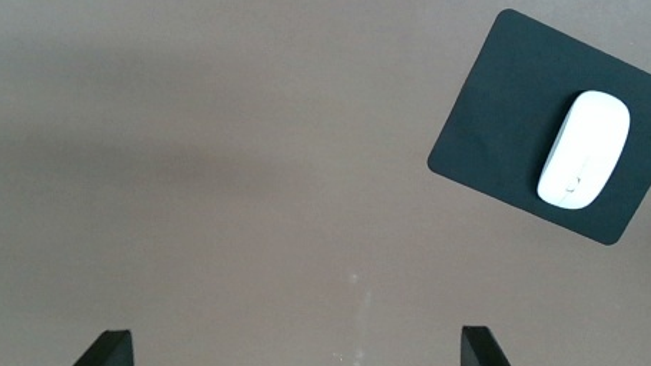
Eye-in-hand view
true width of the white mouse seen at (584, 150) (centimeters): 6
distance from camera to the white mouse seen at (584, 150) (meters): 0.49
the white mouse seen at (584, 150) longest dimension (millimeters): 108
